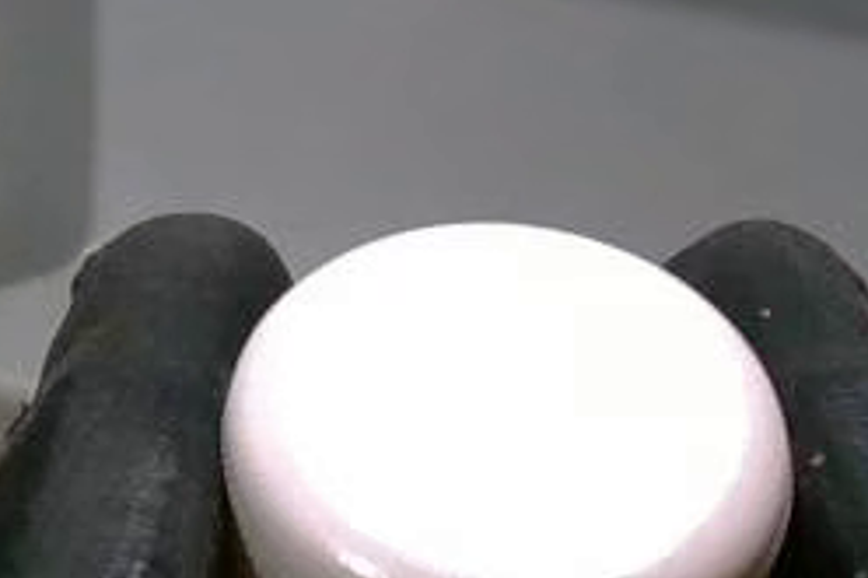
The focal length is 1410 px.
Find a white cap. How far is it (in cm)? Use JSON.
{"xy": [509, 474], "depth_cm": 6.5}
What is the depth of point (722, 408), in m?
0.069
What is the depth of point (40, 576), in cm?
6.0
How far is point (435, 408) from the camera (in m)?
0.068
